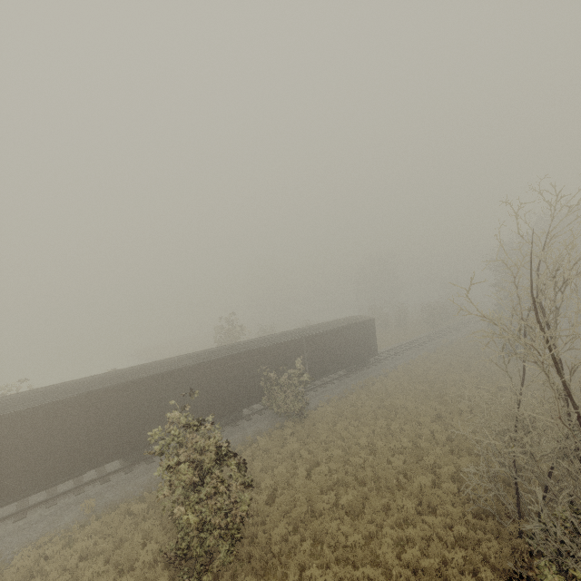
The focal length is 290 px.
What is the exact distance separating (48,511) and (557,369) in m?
19.3

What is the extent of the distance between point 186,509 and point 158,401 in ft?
30.2

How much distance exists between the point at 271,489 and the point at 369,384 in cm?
1383

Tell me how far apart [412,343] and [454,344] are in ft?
15.1

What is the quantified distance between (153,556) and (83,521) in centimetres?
443

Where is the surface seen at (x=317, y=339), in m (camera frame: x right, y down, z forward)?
(2.14, 3.87, 23.17)

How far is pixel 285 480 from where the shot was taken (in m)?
13.6

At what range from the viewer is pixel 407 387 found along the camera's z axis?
22.9 meters

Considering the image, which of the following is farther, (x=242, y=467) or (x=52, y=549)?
(x=52, y=549)

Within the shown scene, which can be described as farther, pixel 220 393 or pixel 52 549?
pixel 220 393

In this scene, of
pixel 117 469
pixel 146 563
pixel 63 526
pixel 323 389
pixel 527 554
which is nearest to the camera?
pixel 527 554

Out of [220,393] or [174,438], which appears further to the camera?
[220,393]

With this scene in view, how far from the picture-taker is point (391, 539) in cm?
1030

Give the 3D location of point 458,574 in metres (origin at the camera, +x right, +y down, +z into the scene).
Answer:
(5.19, 8.74, 8.95)

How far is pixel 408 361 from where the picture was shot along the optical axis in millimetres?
29375

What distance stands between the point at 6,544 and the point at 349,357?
71.9 feet

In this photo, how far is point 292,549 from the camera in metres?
10.3

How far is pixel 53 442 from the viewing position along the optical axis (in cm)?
1277

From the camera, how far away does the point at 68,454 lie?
515 inches

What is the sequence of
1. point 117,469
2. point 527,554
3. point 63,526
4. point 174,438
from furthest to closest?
1. point 117,469
2. point 63,526
3. point 527,554
4. point 174,438

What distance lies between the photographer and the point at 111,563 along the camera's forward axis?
10.3 meters

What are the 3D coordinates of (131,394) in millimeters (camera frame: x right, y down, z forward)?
(-8107, 5289, 14781)

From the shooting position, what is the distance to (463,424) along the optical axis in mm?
16625
